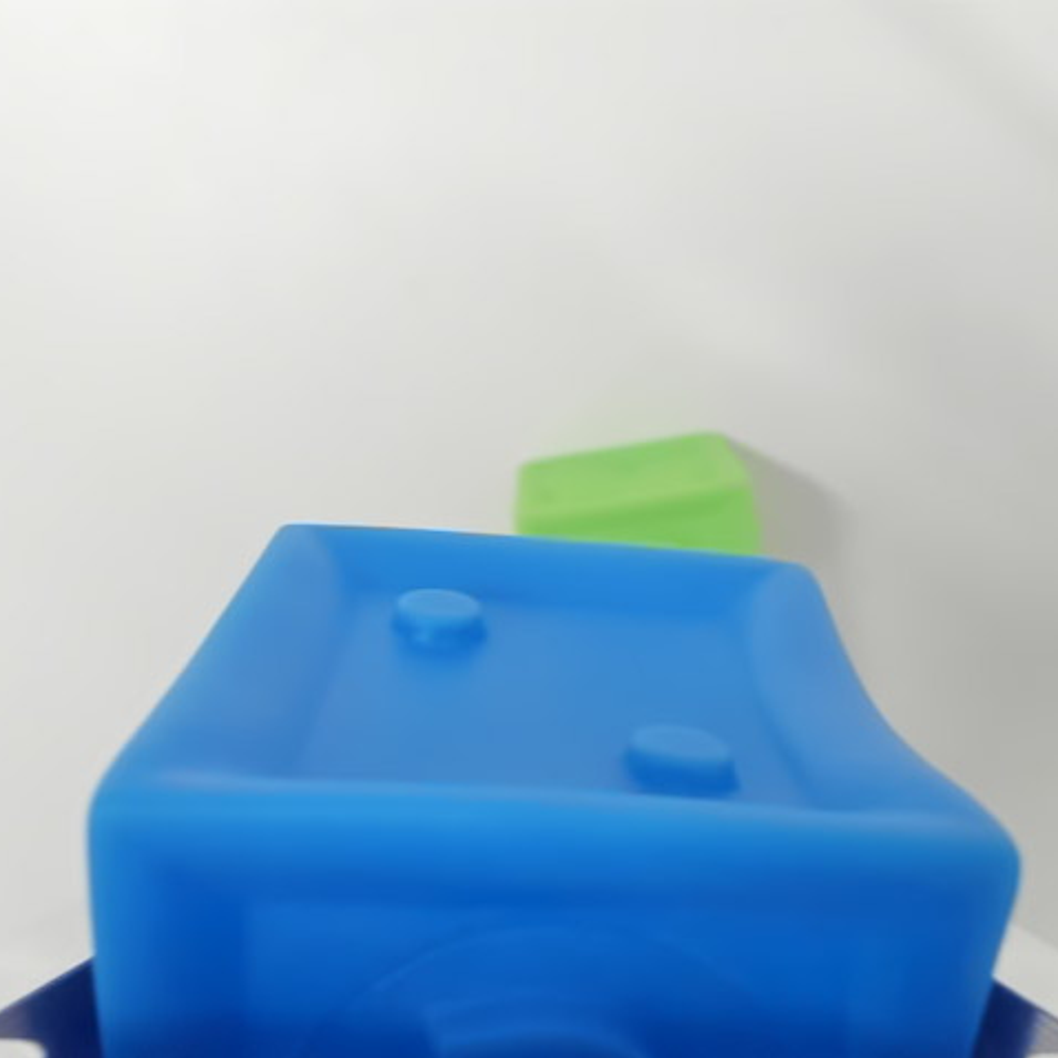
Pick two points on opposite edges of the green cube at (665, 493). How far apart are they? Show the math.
True size: about 5.5 cm
Opposite edges: (519, 493), (751, 493)
Size in pixels = 751 - 519 = 232 px
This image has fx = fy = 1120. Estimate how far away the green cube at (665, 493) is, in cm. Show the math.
Depth = focal length * true size / size in pixels = 1120 * 5.5 / 232 = 26.6 cm
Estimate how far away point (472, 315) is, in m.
0.285
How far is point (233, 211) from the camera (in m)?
0.277
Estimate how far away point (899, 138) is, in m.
0.275
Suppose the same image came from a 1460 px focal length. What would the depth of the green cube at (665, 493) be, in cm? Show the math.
Depth = focal length * true size / size in pixels = 1460 * 5.5 / 232 = 34.6 cm
